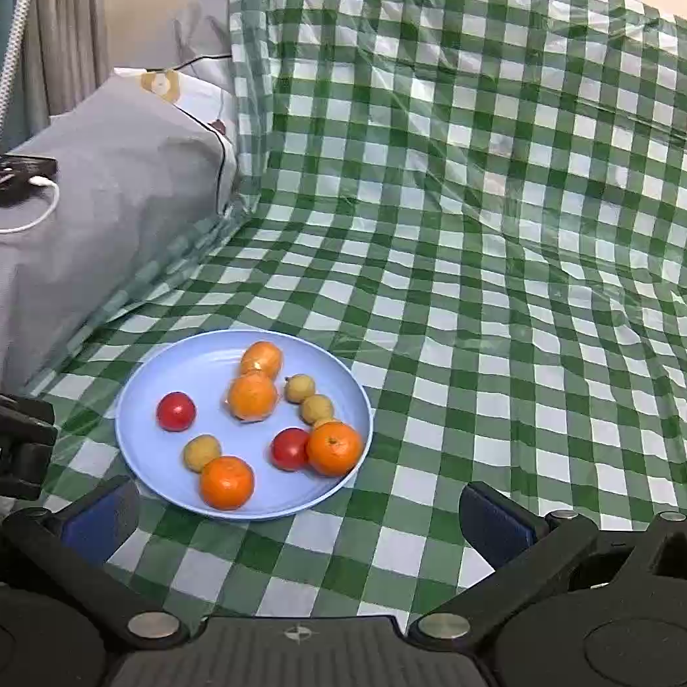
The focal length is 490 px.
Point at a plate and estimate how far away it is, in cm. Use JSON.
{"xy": [199, 366], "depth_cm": 42.7}
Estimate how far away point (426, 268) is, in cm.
59.6
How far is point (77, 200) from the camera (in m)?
0.409
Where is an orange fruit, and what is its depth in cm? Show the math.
Location: (225, 482)
Endpoints: (200, 482), (254, 482)
Size in pixels = 254 − 200 = 54 px
Physical size ≈ 3.7 cm
Distance = focal length × physical size ÷ size in pixels = 490 × 3.7 ÷ 54 = 33.6 cm
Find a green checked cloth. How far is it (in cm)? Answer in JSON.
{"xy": [547, 211], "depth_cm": 61.8}
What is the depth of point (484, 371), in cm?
46.6
